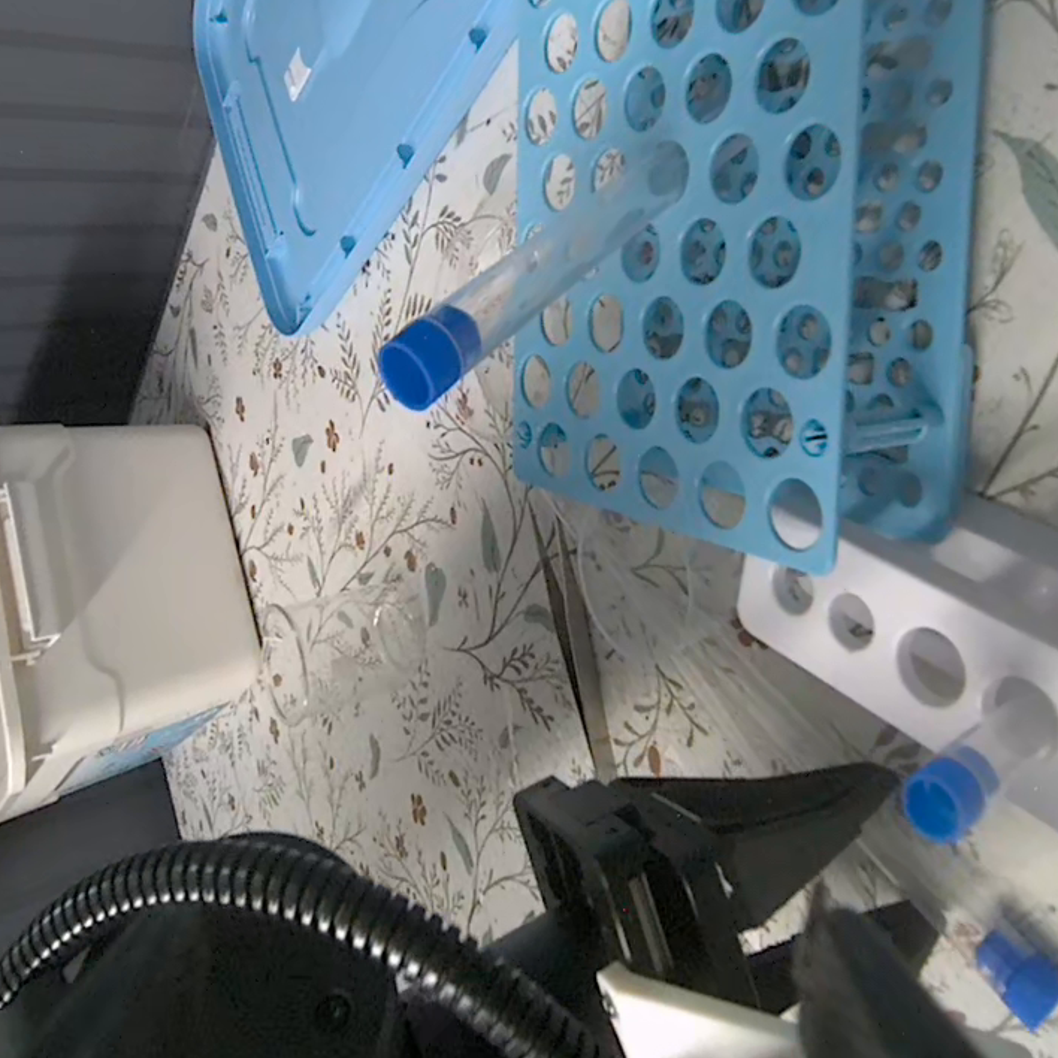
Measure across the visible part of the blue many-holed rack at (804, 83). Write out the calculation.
Real span: about 13.4 cm
Opposite edges: (520, 67), (980, 94)
Apparent span = sqrt((980 - 520)^2 + (94 - 67)^2) = 461 px
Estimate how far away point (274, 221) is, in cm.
61.6
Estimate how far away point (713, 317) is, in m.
0.265
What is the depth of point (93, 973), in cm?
8.1
